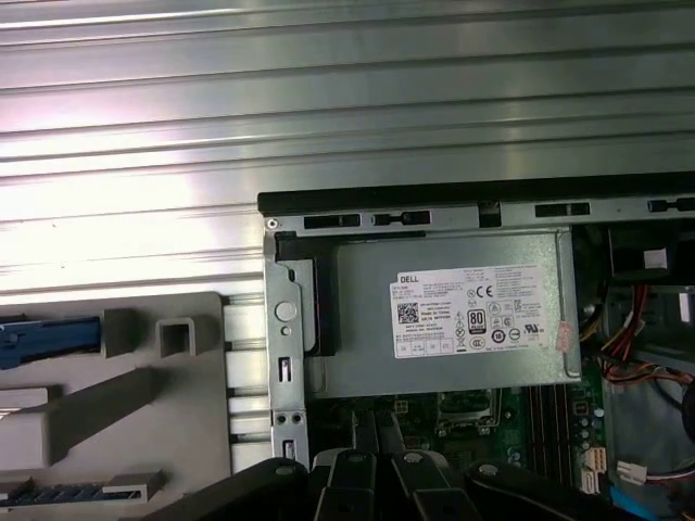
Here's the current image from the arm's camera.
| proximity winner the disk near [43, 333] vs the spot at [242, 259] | the disk near [43, 333] |
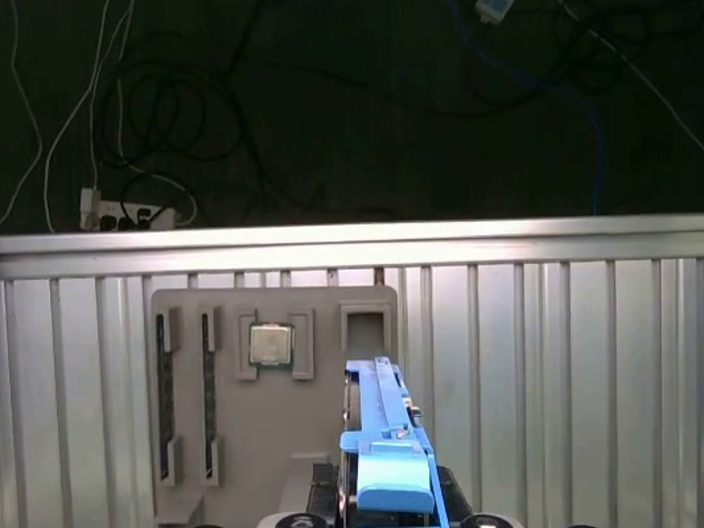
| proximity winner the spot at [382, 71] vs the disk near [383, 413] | the disk near [383, 413] |
